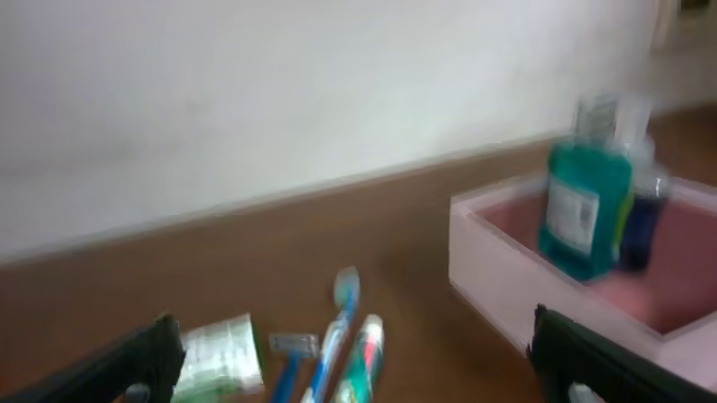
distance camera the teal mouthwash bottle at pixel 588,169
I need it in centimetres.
about 31.8 cm
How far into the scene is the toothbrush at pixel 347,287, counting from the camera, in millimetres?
about 380 mm
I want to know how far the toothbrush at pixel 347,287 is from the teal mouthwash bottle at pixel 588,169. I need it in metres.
about 0.252 m
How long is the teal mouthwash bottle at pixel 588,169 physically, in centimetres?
about 17.7 cm
